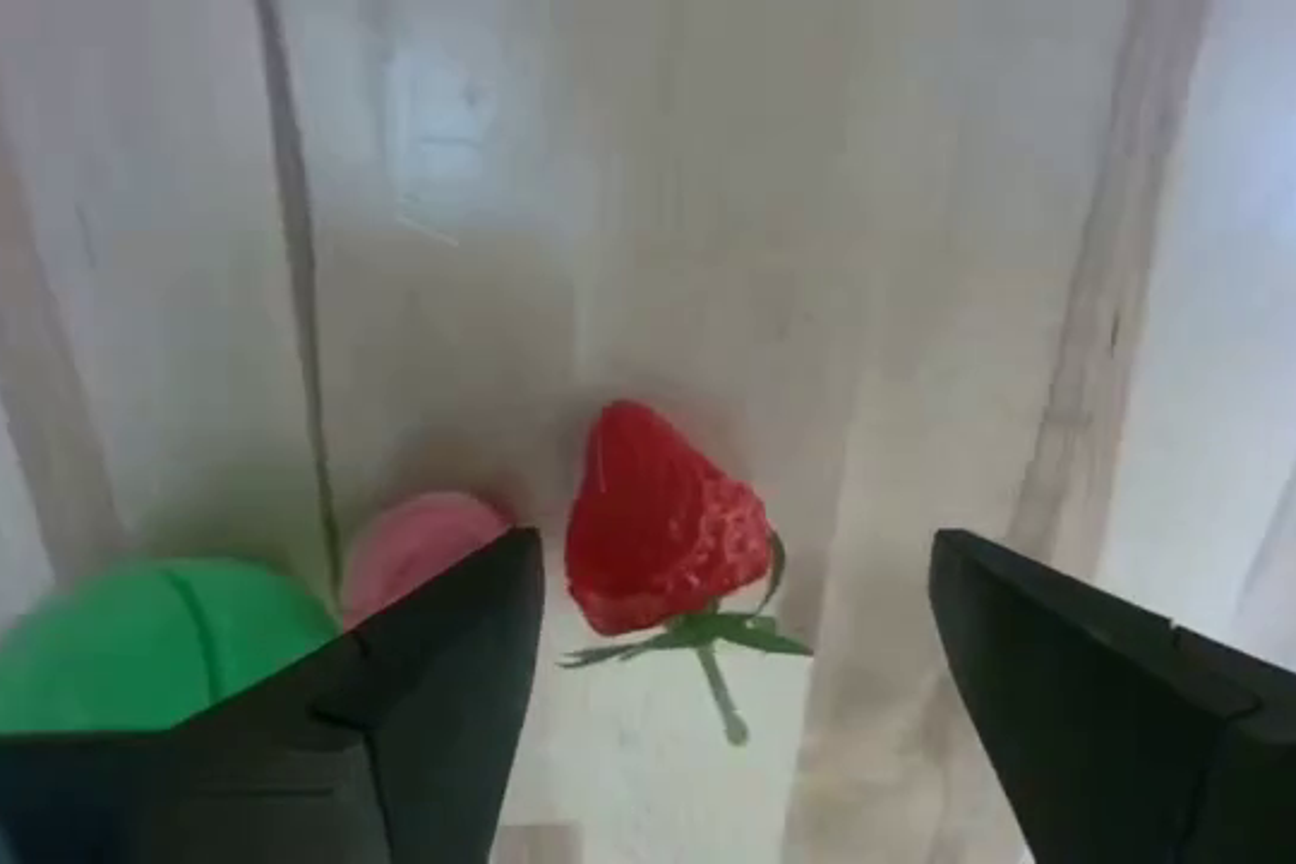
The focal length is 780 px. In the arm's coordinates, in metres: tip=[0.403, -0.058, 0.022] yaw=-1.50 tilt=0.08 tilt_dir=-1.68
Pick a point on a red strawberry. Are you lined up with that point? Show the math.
Red strawberry: at (661, 550)
Going straight down, the gripper lands at: (764, 567)
Gap right in the image ≈ -0.014 m
Gap up in the image ≈ 0.004 m
Image right, in the arm's axes = (cos(yaw), sin(yaw)) = (cos(-1.50), sin(-1.50)) = (0.071, -0.997)
Image up, in the arm's axes = (-sin(yaw), cos(yaw)) = (0.997, 0.071)
Move = gap right * image right + gap up * image up = -0.014 * (0.071, -0.997) + 0.004 * (0.997, 0.071) = (0.003, 0.014) m
New position = tip + move = (0.403, -0.058) + (0.003, 0.014) = (0.406, -0.044) m
Length of the move = sqrt(0.003^2 + 0.014^2) = 0.014 m
Lined up (within 0.02 m)? 0.014 < 0.02, so yes
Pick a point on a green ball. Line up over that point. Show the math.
Green ball: at (140, 646)
Going straight down, the gripper lands at: (764, 567)
Gap right in the image ≈ -0.078 m
Gap up in the image ≈ -0.002 m
Image right, in the arm's axes = (cos(yaw), sin(yaw)) = (cos(-1.50), sin(-1.50)) = (0.071, -0.997)
Image up, in the arm's axes = (-sin(yaw), cos(yaw)) = (0.997, 0.071)
Move = gap right * image right + gap up * image up = -0.078 * (0.071, -0.997) + (-0.002) * (0.997, 0.071) = (-0.008, 0.078) m
New position = tip + move = (0.403, -0.058) + (-0.008, 0.078) = (0.395, 0.020) m
Length of the move = sqrt((-0.008)^2 + 0.078^2) = 0.078 m
Already lined up (within 0.02 m)? 0.078 >= 0.02, so no
